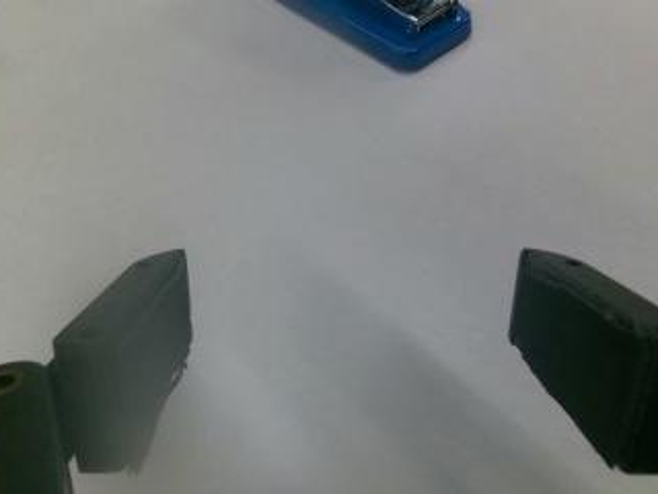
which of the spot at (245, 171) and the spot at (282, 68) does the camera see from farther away spot at (282, 68)
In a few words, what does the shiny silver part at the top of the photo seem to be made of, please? Metal
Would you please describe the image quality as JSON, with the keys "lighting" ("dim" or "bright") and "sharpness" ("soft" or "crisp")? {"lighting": "dim", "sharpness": "soft"}
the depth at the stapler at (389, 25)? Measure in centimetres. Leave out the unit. 21.2
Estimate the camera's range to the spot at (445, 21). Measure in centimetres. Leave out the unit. 21.2
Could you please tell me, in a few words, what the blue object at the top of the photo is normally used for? Stapling papers together
